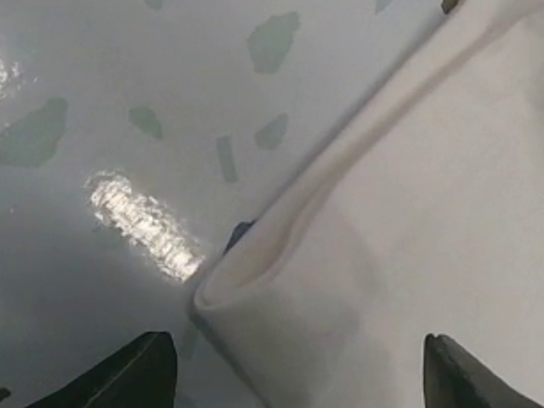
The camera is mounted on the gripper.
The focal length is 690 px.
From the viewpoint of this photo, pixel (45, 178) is 5.7 in away.
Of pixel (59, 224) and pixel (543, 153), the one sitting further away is pixel (543, 153).
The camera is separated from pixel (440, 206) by 7.1 in.
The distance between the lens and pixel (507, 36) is 7.4 in.
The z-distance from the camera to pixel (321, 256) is 6.6 in.
